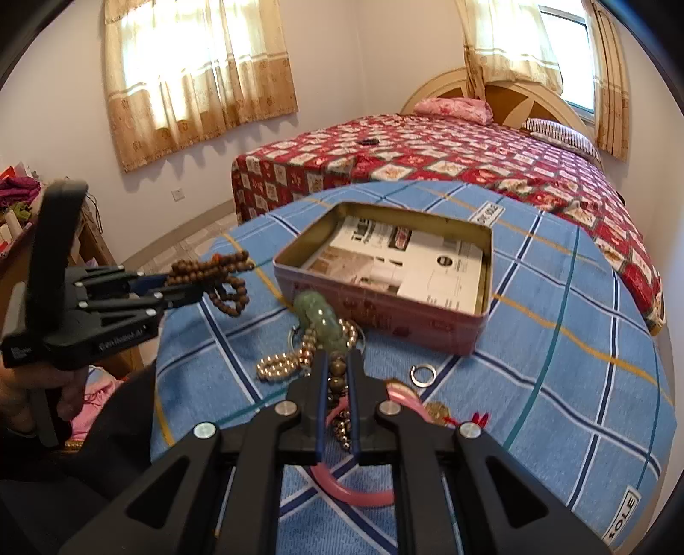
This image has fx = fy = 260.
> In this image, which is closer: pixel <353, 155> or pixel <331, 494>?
The nearer one is pixel <331, 494>.
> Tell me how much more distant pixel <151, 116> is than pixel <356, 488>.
I'd say 99.9 centimeters.
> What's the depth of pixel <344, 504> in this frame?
The camera is 11.6 centimeters from pixel <344, 504>.
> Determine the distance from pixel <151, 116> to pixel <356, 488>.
Just about 203.9 centimeters.
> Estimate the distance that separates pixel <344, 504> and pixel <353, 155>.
The distance is about 79.8 centimeters.
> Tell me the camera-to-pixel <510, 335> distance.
Roughly 19.6 centimeters.
